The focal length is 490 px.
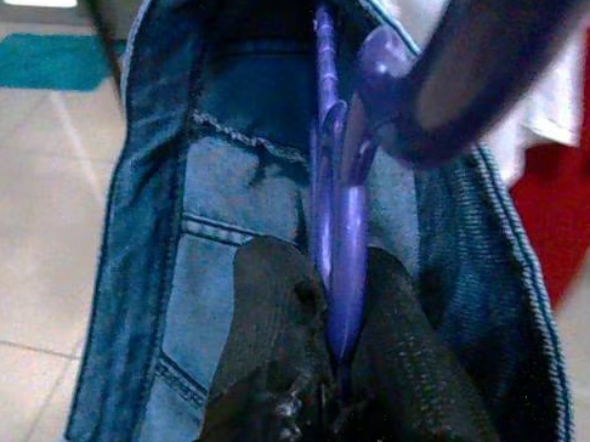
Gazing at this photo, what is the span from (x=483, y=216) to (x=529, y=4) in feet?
0.182

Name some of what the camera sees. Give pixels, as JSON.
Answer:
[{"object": "purple hanger", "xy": [336, 239]}]

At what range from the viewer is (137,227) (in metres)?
0.174

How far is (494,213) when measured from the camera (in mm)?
100

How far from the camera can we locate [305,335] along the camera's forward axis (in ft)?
0.217

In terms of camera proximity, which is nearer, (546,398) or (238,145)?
(546,398)

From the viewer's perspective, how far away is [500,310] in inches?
4.05

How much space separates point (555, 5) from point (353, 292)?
4.3 cm

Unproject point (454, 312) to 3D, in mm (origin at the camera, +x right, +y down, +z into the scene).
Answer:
(36, 21, 112)

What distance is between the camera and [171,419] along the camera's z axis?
175 mm

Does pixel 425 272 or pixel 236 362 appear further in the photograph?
pixel 425 272

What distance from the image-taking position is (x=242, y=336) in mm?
66

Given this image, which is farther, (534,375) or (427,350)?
(534,375)

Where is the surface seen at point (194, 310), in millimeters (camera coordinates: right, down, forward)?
(-36, 32, 176)

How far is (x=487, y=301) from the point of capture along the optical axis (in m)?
0.105

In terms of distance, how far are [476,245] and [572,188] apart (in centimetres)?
46.0

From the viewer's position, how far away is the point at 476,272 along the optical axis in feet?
0.349

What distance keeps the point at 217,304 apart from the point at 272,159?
0.181 ft
